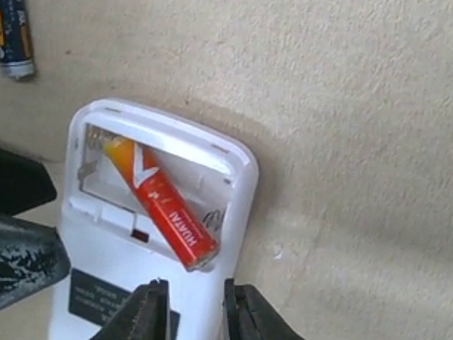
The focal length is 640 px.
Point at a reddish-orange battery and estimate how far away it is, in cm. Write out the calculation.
Pixel: (195, 247)
Opposite edges: (117, 137), (206, 262)
Size in pixels = √((206 - 117)² + (262 - 137)²) = 153 px
Actual size ≈ 4.2 cm
Depth = focal length · actual size / size in pixels = 640 · 4.2 / 153 = 17.6 cm
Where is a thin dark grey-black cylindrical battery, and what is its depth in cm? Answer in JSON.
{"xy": [8, 14], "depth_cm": 18.3}
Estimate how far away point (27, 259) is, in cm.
15.3
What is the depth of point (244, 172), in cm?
16.3
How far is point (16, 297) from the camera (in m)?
0.158
